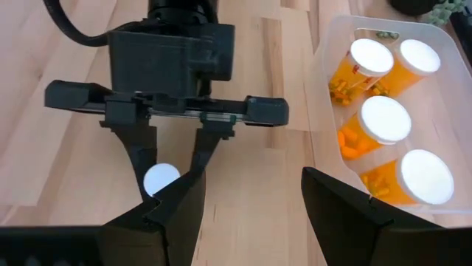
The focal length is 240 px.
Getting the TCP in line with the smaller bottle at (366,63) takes 0.119 metres right and 0.038 metres up.
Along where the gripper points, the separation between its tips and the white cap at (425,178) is 0.070 metres.
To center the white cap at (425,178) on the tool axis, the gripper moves 0.143 metres right and 0.044 metres down.
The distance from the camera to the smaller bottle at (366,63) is 0.233 metres.
